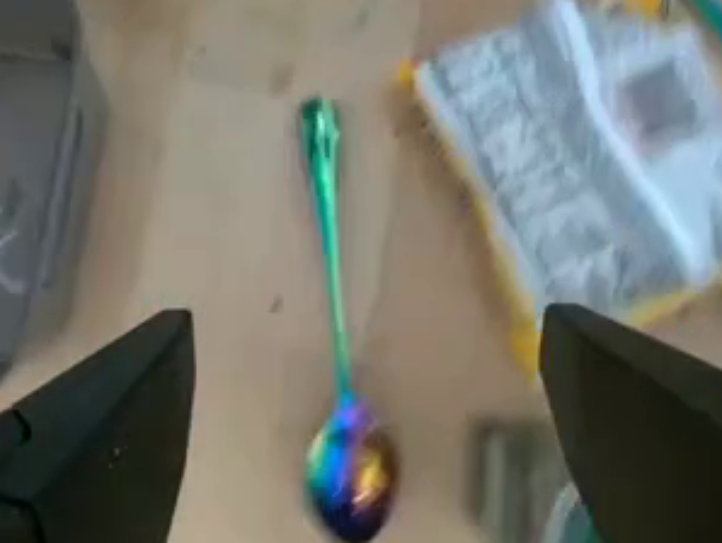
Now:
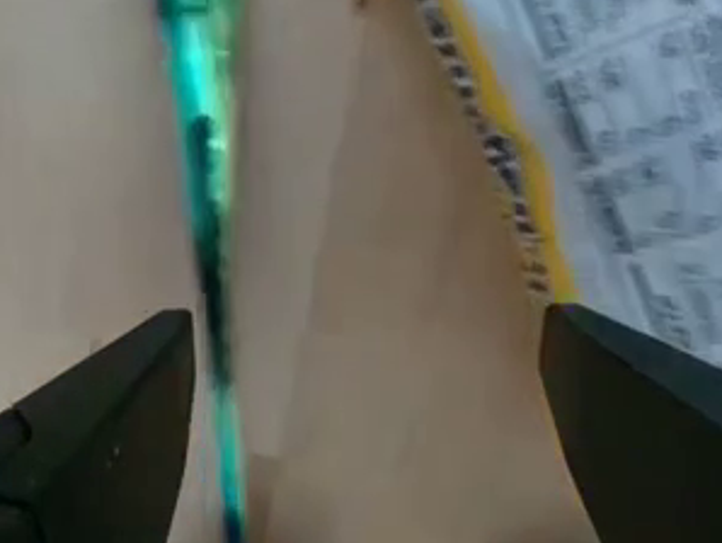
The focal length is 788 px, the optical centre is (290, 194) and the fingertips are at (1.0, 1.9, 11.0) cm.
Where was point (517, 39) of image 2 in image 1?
[464, 138]
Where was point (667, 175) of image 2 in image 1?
[529, 190]
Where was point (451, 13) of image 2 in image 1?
[437, 130]
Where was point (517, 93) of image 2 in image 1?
[466, 160]
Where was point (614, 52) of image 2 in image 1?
[501, 140]
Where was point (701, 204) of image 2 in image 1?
[544, 202]
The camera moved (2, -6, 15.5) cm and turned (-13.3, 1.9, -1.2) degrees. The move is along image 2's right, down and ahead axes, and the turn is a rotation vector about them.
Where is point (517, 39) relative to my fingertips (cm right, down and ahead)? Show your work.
Same point in image 1: (464, 138)
Lens distortion: small
With the camera's turn undone = (464, 138) rotated by (13.3, -1.9, 1.2) degrees = (447, -48)
Shift in y = -48 - 39 = -87 px
Pixels from centre = -48 - 194 = -242 px
Depth = (focal length × move down - pixels from centre × move ahead) / shift = (788 × (-6) - (-242) × 15.5) / (-87) = (-4728 - (-3751)) / (-87) = -977 / (-87) = 11.2 cm
Right of the camera = (x - centre x) × depth / focal length = (517 - 290) × 11.2 / 788 = 3.2 cm
Down from the camera = (y - centre y) × depth / focal length = (39 - 194) × 11.2 / 788 = -2.2 cm
From the fingertips = (right, down, depth) - fingertips = (3.2, -2.2, 11.2) - (1.0, 1.9, 11.0) = (2.2, -4.1, 0.2) cm
Between the fingers? no
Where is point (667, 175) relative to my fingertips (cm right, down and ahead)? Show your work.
Same point in image 1: (529, 190)
Lens distortion: small
With the camera's turn undone = (529, 190) rotated by (13.3, -1.9, 1.2) degrees = (509, 9)
Shift in y = 9 - 175 = -166 px
Pixels from centre = 9 - 194 = -185 px
Depth = (focal length × move down - pixels from centre × move ahead) / shift = (788 × (-6) - (-185) × 15.5) / (-166) = (-4728 - (-2867.5)) / (-166) = -1860.5 / (-166) = 11.2 cm
Right of the camera = (x - centre x) × depth / focal length = (667 - 290) × 11.2 / 788 = 5.4 cm
Down from the camera = (y - centre y) × depth / focal length = (175 - 194) × 11.2 / 788 = -0.3 cm
From the fingertips = (right, down, depth) - fingertips = (5.4, -0.3, 11.2) - (1.0, 1.9, 11.0) = (4.4, -2.2, 0.2) cm
Between the fingers? no
